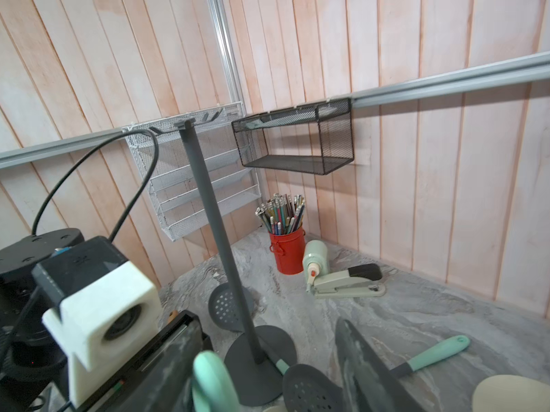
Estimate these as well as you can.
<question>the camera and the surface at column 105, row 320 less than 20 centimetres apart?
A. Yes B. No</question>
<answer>A.</answer>
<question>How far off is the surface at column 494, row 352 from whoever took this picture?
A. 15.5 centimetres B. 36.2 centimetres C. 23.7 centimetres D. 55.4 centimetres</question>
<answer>B.</answer>
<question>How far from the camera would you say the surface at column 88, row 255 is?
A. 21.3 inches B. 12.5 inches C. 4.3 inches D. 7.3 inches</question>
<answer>C.</answer>
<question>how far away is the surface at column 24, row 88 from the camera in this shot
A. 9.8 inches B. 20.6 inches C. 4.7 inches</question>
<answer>B.</answer>
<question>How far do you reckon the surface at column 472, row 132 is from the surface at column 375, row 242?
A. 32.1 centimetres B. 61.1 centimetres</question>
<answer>A.</answer>
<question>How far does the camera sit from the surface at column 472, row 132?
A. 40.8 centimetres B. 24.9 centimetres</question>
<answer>A.</answer>
